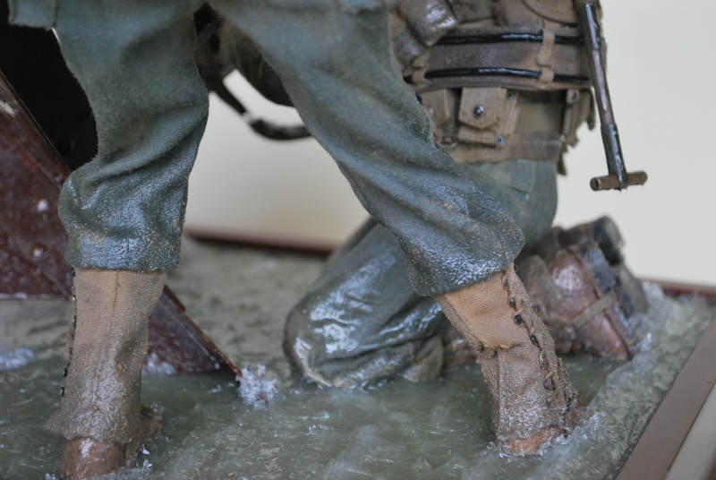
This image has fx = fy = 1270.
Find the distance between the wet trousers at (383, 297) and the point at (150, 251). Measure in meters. 0.078 meters
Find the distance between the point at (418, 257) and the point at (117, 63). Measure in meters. 0.073 meters
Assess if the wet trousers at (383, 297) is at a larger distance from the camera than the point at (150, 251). Yes
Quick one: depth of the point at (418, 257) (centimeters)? 26.6 centimeters
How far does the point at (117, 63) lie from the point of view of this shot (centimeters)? 24.7 centimeters
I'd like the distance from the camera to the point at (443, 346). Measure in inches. 12.9 inches
